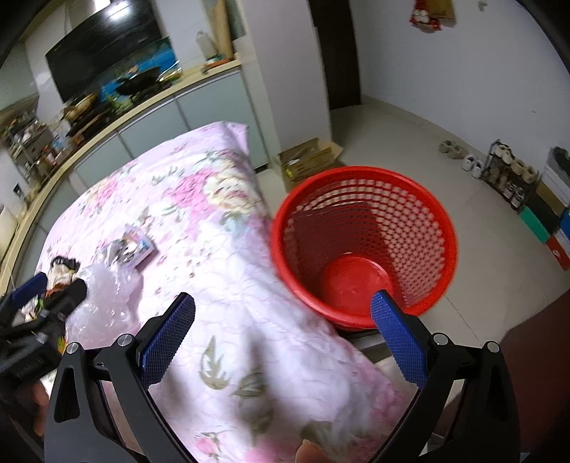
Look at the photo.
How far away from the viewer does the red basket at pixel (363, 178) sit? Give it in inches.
10.9 in.
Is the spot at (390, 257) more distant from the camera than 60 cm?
No.
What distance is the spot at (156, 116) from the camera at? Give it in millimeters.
885 mm.
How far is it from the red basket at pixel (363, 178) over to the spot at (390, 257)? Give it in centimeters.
14.4 cm.
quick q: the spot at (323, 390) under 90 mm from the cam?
No.
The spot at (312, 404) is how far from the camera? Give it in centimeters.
11.6 cm.
